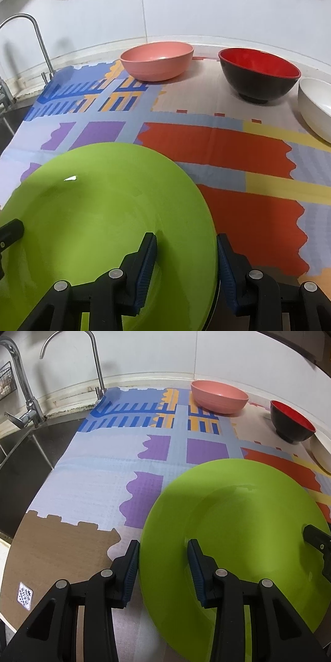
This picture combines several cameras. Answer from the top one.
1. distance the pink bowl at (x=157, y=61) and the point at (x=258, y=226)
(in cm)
24.5 cm.
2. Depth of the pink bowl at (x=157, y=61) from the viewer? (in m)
0.246 m.
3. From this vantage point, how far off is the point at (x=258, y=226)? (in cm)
13.3 cm.
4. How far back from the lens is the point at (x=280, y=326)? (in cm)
3.6 cm.
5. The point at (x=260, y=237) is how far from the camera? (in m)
0.127 m.
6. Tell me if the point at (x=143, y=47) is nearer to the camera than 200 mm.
No.
